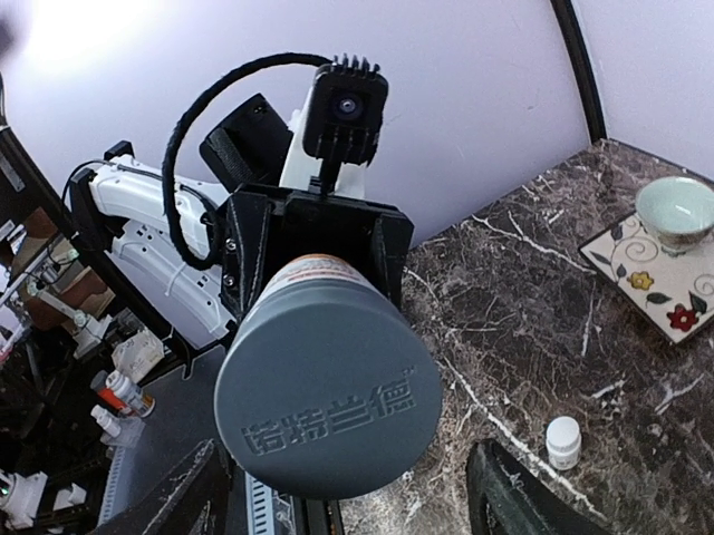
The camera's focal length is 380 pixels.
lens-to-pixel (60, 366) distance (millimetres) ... 2913
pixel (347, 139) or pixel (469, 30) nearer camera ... pixel (347, 139)
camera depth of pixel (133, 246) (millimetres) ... 433
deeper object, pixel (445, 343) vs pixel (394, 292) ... pixel (445, 343)
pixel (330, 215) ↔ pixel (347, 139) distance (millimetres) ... 43
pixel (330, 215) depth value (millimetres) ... 206
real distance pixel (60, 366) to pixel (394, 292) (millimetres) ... 4024
